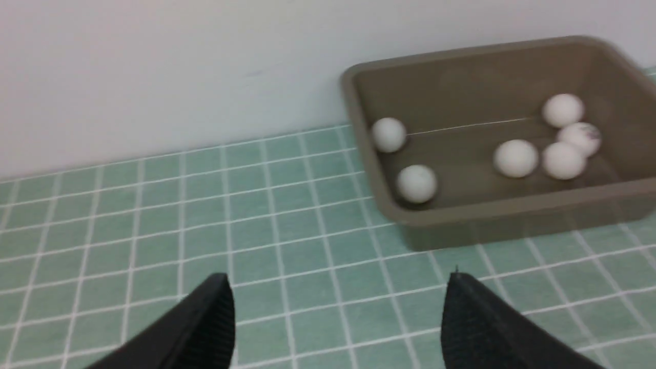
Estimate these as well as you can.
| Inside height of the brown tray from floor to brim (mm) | 101 |
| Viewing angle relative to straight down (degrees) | 41 |
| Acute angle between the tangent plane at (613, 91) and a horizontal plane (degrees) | 81 |
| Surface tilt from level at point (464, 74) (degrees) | 80 |
